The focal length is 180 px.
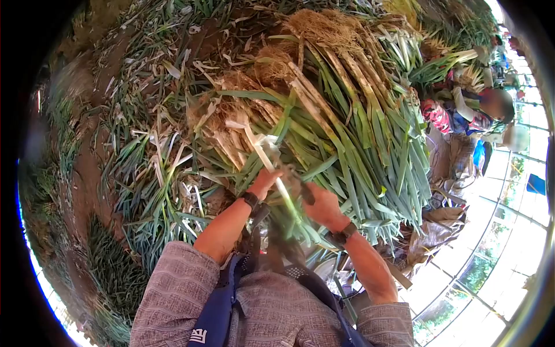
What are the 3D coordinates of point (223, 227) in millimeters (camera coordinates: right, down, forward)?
(-146, 113, 361)

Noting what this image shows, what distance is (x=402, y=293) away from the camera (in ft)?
4.232

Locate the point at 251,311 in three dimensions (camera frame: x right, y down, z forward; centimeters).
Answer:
(-5.7, 20.0, 20.3)

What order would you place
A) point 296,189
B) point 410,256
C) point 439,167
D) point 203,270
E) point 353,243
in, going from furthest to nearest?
1. point 439,167
2. point 410,256
3. point 296,189
4. point 353,243
5. point 203,270

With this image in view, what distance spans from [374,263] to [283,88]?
63.7 centimetres

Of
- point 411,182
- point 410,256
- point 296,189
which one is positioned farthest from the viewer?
point 410,256

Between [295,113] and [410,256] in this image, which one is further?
[410,256]

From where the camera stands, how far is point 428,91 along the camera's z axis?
1.080 m

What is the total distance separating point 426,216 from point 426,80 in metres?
1.308

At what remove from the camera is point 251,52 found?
999 mm

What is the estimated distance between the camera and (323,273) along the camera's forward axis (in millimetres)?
1390

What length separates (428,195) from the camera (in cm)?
54.5

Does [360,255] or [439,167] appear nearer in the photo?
[360,255]

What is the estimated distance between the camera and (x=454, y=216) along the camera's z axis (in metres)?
1.145

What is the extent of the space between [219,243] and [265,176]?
24.9 cm

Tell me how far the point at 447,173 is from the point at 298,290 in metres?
2.346

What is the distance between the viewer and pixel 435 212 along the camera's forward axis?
4.371ft

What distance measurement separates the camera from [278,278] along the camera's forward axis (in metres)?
0.330

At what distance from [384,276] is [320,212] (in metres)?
0.232

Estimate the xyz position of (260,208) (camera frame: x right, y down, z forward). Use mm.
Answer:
(-84, 89, 493)

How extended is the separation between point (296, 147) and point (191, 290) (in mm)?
547

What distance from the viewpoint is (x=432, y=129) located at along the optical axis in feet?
4.538
